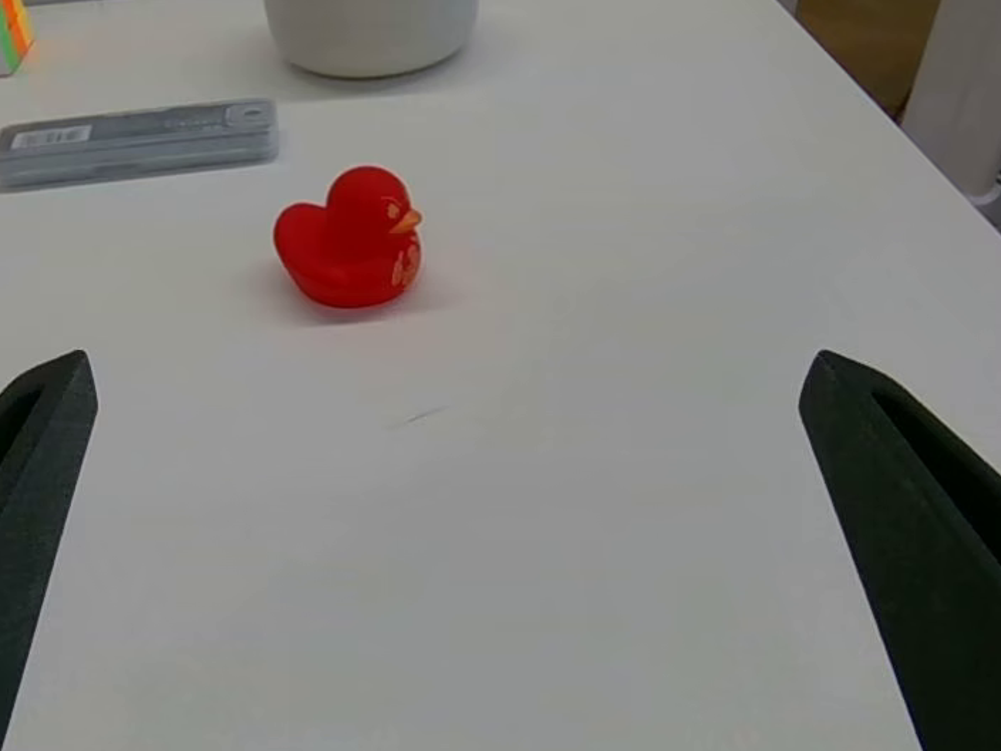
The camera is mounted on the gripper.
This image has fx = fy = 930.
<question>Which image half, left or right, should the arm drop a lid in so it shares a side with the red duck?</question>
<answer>left</answer>
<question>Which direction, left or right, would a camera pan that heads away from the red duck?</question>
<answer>right</answer>
